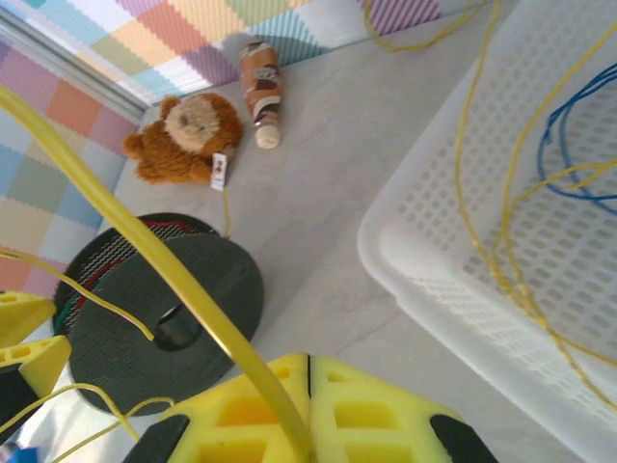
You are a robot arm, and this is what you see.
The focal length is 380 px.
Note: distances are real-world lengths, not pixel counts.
What's the length of the vector from the point at column 511, row 315 to the point at column 130, row 440? about 50.3 centimetres
the depth at the point at column 208, row 144? about 56.7 centimetres
the depth at the point at column 574, row 365? about 23.1 centimetres
Could you estimate how far the point at column 374, row 64 is from the camera? about 48.9 centimetres
Can you estimate how far the point at column 208, row 144 is from the point at column 574, row 365? about 50.4 centimetres
